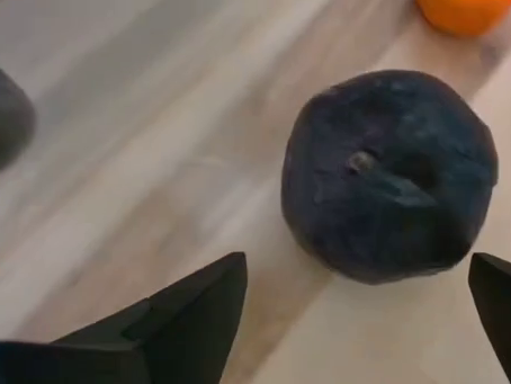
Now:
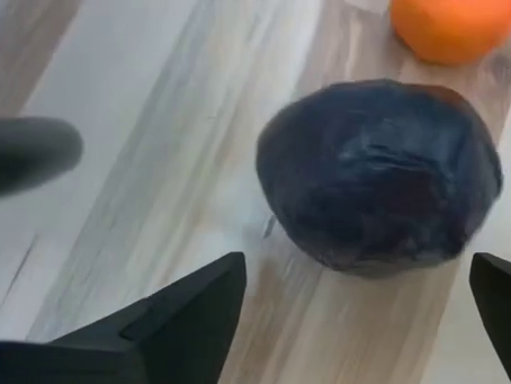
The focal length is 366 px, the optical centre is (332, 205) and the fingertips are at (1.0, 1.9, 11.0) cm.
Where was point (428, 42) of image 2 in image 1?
[437, 8]
